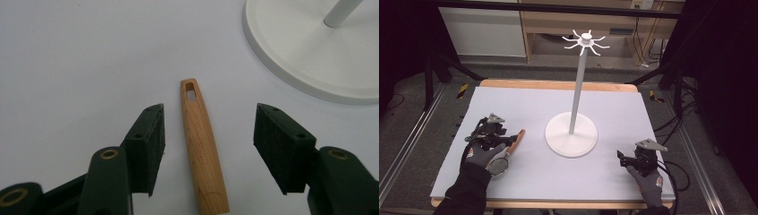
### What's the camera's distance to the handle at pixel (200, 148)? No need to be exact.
Around 15 centimeters.

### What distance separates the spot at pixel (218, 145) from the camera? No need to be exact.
Around 17 centimeters.

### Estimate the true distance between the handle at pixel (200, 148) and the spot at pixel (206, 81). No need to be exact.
Around 8 centimeters.

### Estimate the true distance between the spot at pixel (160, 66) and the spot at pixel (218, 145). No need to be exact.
Around 10 centimeters.

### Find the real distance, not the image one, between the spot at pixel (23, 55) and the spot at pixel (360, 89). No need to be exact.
Around 35 centimeters.

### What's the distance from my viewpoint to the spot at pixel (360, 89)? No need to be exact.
Around 19 centimeters.

